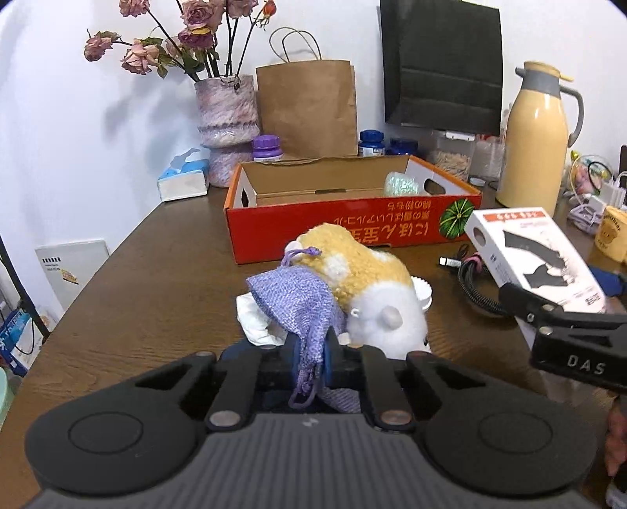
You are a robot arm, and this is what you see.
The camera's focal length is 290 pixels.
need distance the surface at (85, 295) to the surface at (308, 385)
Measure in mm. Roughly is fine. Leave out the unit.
331
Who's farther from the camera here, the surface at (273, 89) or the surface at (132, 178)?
surface at (132, 178)
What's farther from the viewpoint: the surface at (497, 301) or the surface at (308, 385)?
surface at (497, 301)
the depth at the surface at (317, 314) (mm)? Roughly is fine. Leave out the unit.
145
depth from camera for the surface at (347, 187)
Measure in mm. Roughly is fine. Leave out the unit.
538
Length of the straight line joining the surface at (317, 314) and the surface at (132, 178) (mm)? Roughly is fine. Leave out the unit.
776
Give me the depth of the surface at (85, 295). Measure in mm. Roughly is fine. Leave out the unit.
290
